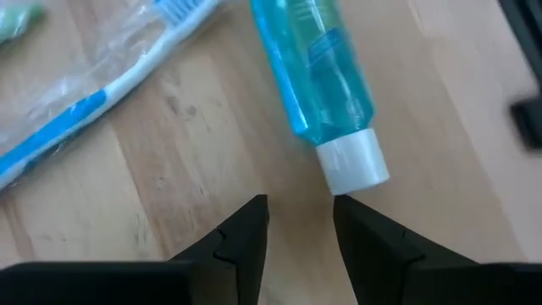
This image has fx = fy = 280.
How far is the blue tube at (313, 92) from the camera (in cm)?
10.5
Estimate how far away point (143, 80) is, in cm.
11.2
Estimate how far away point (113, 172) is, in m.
0.106
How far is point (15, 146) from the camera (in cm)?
10.4
